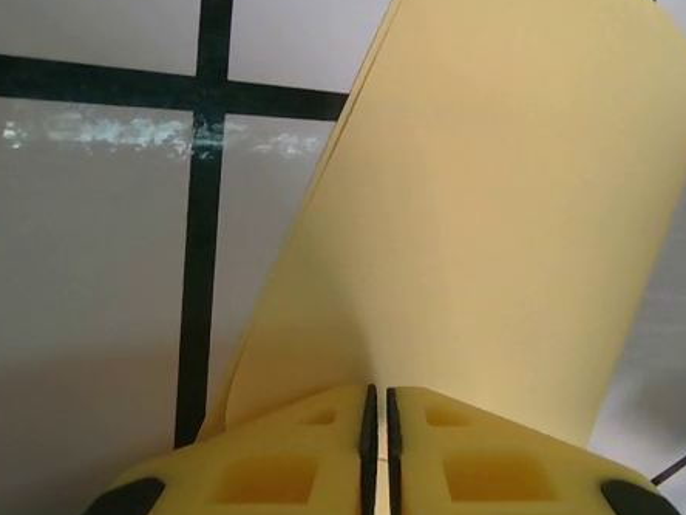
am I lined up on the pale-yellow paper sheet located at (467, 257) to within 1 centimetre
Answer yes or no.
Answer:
No.
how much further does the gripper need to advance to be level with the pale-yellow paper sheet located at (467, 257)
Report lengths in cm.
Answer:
2.1 centimetres.
